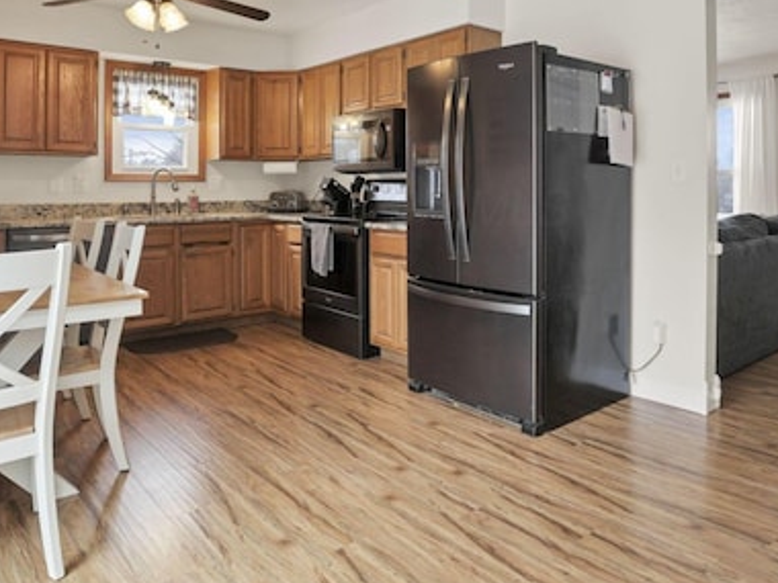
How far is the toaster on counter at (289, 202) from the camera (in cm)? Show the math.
Edges: (268, 200), (309, 201)
True size ≈ 37.5 cm
Size in the image = sqrt((309 - 268)^2 + (201 - 200)^2) = 41 px
Focal length ≈ 640 px
Distance from the camera = focal length * true size / size in the image = 640 * 37.5 / 41 = 585.4 cm
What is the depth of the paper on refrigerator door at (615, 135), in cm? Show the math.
Edges: (615, 107), (615, 164)
True size ≈ 29.4 cm
Size in the image = 164 - 107 = 57 px
Distance from the camera = focal length * true size / size in the image = 640 * 29.4 / 57 = 330.1 cm
